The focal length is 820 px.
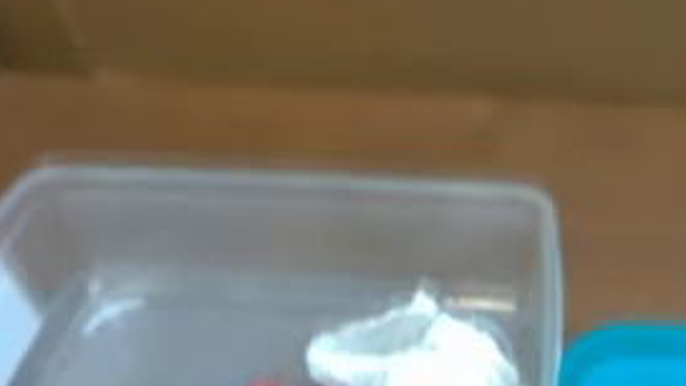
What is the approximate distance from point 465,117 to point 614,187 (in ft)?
0.48

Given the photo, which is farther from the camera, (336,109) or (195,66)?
(195,66)

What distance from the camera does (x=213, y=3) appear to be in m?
0.75

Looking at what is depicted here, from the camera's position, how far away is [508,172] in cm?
63.1

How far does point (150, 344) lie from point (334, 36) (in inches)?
12.36

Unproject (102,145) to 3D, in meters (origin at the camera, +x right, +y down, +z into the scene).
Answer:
(-0.190, -0.039, 0.721)

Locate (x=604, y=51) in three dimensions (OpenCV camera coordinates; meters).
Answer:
(0.218, -0.119, 0.661)

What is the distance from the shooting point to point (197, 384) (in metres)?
0.52

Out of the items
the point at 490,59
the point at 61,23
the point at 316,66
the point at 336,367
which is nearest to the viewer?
the point at 336,367

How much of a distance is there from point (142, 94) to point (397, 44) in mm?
229

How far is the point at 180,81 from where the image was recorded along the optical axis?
780mm

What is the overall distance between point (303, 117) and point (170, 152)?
0.360 feet

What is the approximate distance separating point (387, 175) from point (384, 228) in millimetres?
151

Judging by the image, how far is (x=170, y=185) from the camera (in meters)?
0.51

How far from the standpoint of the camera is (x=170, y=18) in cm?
77.3

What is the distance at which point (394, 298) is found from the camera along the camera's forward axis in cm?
54.1

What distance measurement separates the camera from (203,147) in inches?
27.64

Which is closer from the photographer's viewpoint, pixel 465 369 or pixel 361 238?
pixel 465 369

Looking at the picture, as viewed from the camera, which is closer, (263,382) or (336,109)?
(263,382)

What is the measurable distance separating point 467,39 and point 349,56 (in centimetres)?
11.0

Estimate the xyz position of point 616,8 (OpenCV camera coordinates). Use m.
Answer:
(0.220, -0.149, 0.632)

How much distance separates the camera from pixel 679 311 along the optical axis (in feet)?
1.67

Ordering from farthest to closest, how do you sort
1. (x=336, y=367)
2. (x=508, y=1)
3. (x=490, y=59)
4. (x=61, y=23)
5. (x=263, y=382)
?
(x=61, y=23), (x=490, y=59), (x=508, y=1), (x=263, y=382), (x=336, y=367)
